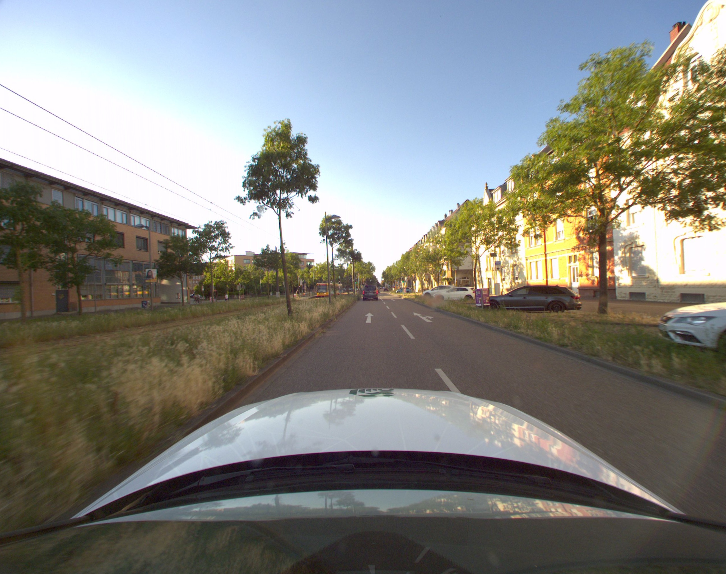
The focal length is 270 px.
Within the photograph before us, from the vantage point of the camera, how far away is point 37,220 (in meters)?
11.0

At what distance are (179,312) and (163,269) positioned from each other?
23.3 metres

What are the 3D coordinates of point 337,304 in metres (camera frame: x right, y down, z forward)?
(-1.97, 1.22, 17.34)

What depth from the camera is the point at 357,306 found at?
2253 cm

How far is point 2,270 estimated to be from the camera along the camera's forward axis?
2401 centimetres

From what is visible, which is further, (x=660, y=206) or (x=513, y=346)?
(x=660, y=206)

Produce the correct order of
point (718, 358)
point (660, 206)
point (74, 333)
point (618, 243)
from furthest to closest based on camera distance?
point (618, 243) > point (74, 333) > point (660, 206) > point (718, 358)

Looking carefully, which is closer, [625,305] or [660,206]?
[660,206]

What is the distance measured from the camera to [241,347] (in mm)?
5698

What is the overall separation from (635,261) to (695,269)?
344 cm

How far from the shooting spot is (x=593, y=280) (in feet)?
70.5

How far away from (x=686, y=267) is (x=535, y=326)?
15.0m

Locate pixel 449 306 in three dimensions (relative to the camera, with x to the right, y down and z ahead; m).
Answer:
(4.94, 1.26, 16.40)

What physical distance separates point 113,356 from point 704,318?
34.6 feet

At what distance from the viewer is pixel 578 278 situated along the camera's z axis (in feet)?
76.4

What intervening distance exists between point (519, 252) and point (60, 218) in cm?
3701

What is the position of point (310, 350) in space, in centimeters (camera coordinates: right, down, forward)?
(-144, 159, 673)

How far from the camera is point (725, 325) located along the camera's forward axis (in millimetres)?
4915

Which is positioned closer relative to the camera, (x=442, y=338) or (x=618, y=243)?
(x=442, y=338)

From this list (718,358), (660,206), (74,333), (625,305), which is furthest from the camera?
(625,305)

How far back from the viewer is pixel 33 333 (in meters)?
9.70

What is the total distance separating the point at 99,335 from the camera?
1117 centimetres

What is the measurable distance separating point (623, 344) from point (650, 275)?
1751 centimetres
